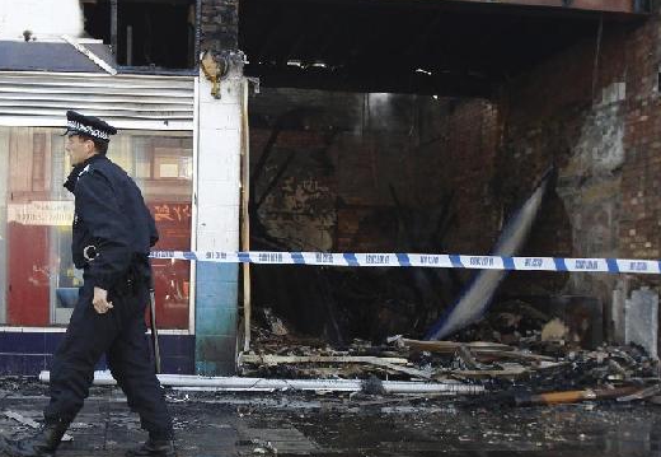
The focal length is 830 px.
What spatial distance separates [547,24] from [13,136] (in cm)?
620

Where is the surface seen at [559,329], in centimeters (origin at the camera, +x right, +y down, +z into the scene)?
(264, 115, 959)

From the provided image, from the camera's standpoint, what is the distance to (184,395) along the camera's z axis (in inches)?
284

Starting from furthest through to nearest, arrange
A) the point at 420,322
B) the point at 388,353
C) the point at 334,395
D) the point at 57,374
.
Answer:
1. the point at 420,322
2. the point at 388,353
3. the point at 334,395
4. the point at 57,374

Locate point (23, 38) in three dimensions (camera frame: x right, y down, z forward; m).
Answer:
(-2.85, -1.76, 7.60)

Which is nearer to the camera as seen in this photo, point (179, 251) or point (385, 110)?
point (179, 251)

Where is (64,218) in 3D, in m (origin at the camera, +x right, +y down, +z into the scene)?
(-2.53, -0.10, 7.82)

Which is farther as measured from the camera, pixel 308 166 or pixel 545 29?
pixel 308 166

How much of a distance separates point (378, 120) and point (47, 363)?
419 inches

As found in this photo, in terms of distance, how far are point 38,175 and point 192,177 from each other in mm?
1462

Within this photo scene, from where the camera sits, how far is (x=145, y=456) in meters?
4.98

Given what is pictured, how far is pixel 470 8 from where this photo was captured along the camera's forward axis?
861cm

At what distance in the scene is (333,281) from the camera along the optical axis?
40.2ft

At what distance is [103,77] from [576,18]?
5093mm

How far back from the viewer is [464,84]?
1235 centimetres

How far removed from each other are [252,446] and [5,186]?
3847mm

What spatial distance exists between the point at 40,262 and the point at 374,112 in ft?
33.6

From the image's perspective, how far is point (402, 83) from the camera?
479 inches

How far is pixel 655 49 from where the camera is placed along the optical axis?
8.57 m

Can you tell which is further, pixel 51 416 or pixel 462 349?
pixel 462 349

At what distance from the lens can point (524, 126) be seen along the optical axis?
11464 millimetres

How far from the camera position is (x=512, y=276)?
10.9 metres

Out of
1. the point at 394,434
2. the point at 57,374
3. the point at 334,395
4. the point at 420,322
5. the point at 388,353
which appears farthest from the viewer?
the point at 420,322
